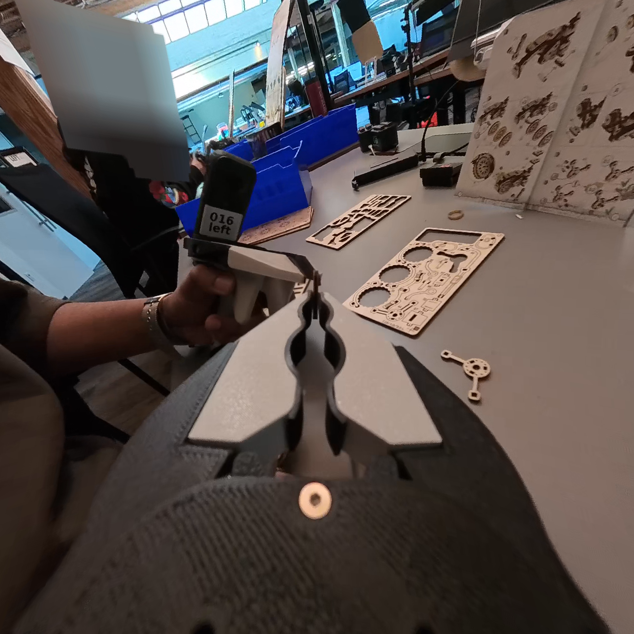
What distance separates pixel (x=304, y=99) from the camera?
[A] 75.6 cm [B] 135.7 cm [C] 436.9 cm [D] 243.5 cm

C

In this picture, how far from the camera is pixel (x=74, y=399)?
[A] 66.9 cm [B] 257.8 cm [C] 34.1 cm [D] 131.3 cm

C

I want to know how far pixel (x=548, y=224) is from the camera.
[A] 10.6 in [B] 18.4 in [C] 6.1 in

A

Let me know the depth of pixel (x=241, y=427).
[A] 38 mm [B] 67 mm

B

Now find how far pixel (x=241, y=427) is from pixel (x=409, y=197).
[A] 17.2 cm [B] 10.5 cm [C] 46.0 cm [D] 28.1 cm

C

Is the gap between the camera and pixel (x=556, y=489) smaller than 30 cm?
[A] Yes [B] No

A

